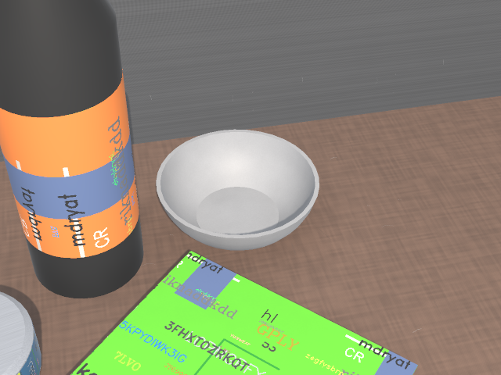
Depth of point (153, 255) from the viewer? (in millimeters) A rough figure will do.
524 millimeters

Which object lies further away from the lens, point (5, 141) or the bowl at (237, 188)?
the bowl at (237, 188)

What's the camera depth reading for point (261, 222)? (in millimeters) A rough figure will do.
545 millimeters

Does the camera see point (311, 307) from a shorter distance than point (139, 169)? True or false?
true

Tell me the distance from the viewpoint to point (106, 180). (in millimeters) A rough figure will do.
439 millimeters

